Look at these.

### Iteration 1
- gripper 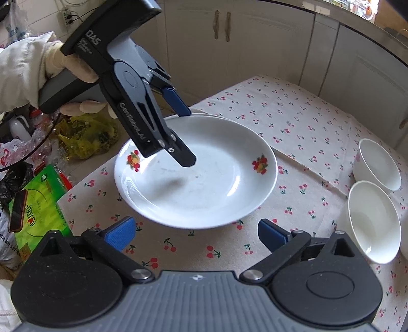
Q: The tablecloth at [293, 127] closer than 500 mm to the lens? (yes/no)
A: yes
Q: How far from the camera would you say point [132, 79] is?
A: approximately 145 mm
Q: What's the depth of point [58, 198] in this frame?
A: approximately 477 mm

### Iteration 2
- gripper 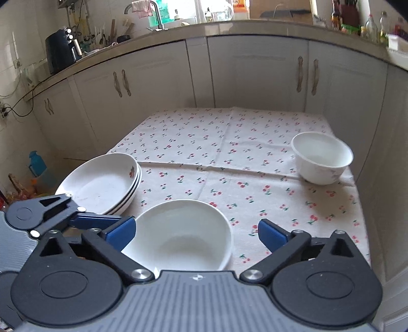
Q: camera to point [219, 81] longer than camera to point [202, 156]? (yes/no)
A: yes
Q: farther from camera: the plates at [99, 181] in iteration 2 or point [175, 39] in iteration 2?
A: point [175, 39] in iteration 2
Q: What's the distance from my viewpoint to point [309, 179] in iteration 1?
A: approximately 248 mm
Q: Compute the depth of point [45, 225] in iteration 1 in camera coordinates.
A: approximately 421 mm
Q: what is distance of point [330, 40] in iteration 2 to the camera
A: approximately 396 mm
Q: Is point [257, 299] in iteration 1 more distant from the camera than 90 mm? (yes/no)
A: no
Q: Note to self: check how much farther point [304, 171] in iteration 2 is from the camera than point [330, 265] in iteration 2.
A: approximately 215 mm
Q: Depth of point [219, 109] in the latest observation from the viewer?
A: approximately 562 mm
